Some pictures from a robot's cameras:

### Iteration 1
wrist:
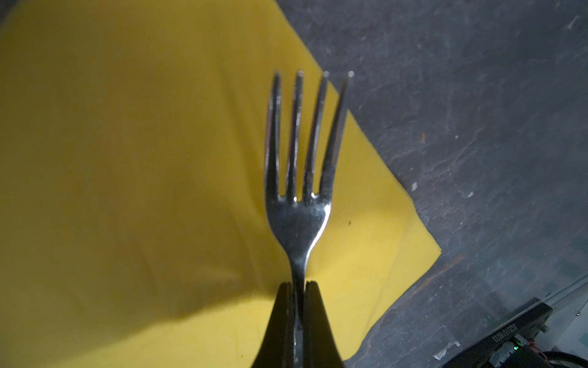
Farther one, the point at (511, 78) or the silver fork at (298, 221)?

The point at (511, 78)

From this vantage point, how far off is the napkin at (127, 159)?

6.1 cm


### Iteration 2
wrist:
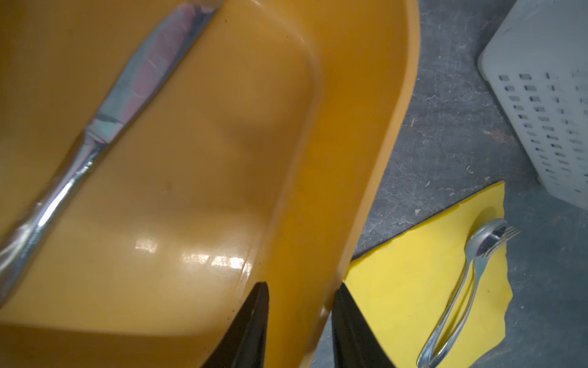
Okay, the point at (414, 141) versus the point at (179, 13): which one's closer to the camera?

The point at (179, 13)

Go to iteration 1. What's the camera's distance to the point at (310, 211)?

7.9 cm

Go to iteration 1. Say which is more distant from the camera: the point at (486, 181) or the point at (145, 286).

The point at (486, 181)

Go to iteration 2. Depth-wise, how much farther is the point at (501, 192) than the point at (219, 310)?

7.6 cm

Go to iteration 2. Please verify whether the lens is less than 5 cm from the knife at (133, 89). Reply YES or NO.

NO

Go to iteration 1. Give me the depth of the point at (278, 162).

7.3 cm

